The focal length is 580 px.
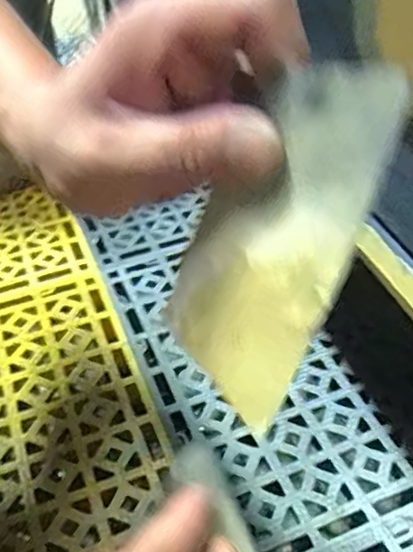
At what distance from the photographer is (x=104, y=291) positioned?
663 millimetres

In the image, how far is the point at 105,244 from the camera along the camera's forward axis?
0.732 metres

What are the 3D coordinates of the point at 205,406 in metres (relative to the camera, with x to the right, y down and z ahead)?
(-0.001, 0.122, 0.534)

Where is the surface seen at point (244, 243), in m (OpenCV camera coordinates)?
(0.014, -0.012, 0.213)

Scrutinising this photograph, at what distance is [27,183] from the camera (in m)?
0.823

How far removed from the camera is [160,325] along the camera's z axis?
24.22 inches

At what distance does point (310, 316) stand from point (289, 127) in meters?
0.061

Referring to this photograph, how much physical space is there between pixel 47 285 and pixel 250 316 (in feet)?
1.648

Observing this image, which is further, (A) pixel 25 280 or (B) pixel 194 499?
(A) pixel 25 280

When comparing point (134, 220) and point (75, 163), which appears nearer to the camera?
point (75, 163)

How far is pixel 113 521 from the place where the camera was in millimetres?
455

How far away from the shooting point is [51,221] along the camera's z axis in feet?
2.533

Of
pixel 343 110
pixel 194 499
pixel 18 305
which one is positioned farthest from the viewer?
pixel 18 305

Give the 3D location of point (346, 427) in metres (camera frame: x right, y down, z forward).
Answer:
(0.127, 0.136, 0.512)

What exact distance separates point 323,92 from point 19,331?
51.6cm

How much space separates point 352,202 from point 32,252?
1.998 ft

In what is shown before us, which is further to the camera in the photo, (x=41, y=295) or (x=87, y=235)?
(x=87, y=235)

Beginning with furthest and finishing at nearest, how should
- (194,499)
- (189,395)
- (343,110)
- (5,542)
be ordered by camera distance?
(189,395)
(5,542)
(194,499)
(343,110)

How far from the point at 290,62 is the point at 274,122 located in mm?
19

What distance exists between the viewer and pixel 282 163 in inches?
7.50

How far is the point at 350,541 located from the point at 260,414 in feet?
0.935

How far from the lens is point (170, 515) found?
0.243 metres

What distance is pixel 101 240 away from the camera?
0.737m
